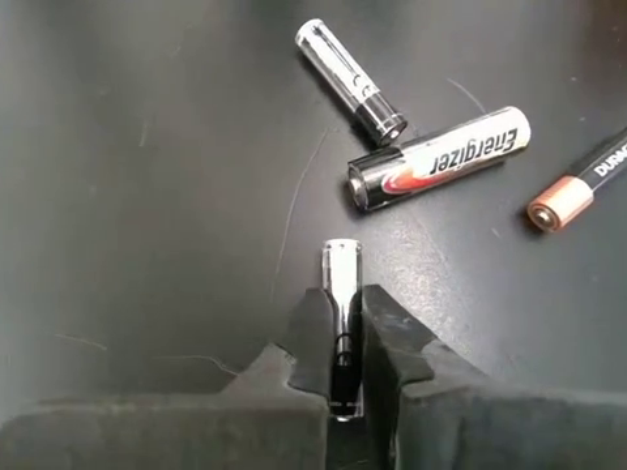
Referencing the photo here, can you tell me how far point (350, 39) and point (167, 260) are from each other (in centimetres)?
8.3

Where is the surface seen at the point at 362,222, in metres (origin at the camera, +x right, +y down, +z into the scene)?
(0.013, -0.003, 0.113)

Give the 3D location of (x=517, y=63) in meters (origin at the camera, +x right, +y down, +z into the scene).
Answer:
(0.061, -0.051, 0.129)

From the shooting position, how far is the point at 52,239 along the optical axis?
10.5 centimetres

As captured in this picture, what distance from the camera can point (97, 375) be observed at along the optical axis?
0.098 m

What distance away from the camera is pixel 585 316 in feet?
0.366

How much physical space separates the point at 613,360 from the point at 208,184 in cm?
11.2

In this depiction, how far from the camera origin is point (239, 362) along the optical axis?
0.333 feet

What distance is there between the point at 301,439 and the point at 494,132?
9.8cm

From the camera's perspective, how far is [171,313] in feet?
0.338

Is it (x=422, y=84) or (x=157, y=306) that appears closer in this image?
(x=157, y=306)

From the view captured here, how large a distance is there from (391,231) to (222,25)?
0.079 m

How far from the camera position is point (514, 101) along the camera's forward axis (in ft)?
0.414

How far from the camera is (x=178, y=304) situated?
0.104m

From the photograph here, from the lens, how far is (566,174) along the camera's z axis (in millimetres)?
117

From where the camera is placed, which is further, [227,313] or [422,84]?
[422,84]
